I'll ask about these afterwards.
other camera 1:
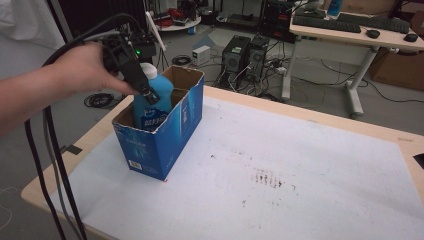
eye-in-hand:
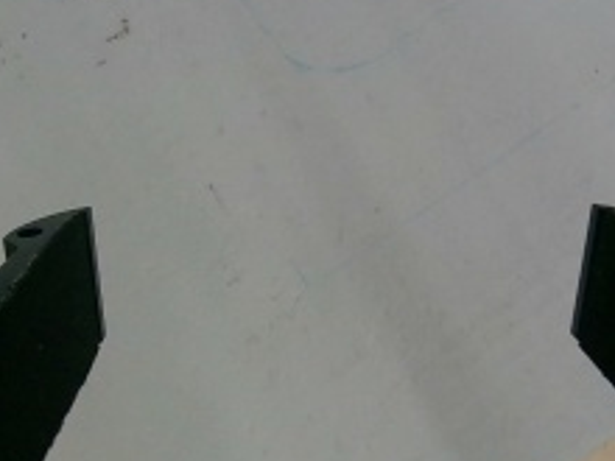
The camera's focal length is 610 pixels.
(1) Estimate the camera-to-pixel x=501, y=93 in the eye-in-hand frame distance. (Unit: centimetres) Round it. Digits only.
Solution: 28
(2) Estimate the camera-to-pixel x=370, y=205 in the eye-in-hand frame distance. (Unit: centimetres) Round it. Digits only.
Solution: 28
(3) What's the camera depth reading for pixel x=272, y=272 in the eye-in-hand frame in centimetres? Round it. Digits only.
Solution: 28
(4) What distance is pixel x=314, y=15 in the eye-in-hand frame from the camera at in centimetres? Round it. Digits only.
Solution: 29
